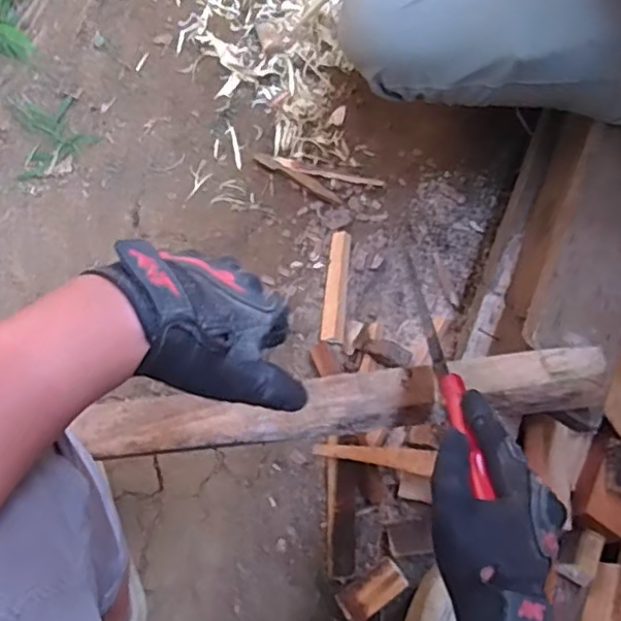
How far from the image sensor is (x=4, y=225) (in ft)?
3.25

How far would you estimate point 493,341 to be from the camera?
836mm

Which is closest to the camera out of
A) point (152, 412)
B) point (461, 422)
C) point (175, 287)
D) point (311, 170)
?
point (175, 287)

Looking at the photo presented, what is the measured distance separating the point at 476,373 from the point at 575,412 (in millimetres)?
113

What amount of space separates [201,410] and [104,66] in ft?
2.30

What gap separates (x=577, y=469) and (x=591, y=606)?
0.17 metres

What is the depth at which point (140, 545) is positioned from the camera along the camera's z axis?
2.626 feet

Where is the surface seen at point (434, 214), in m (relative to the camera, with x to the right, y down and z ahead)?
(0.194, -0.151, 1.020)

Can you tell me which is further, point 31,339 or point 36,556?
point 36,556

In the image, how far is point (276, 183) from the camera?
1.03 metres

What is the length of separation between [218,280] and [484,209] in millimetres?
754

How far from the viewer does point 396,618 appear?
781 mm

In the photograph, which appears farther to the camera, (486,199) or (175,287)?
(486,199)

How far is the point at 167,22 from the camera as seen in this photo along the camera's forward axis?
1140 millimetres

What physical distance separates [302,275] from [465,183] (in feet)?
1.01

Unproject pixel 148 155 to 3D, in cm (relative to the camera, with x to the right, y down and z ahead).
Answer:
(-26.8, -25.6, 105.3)

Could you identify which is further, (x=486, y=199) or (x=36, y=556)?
(x=486, y=199)

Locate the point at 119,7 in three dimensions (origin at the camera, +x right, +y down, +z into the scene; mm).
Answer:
(-343, -542, 1142)

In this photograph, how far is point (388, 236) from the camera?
3.284 feet

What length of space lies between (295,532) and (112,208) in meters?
0.57

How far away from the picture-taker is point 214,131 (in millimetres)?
1064

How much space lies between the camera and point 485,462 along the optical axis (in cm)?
49.4

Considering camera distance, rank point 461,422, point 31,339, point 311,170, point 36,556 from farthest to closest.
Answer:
1. point 311,170
2. point 461,422
3. point 36,556
4. point 31,339
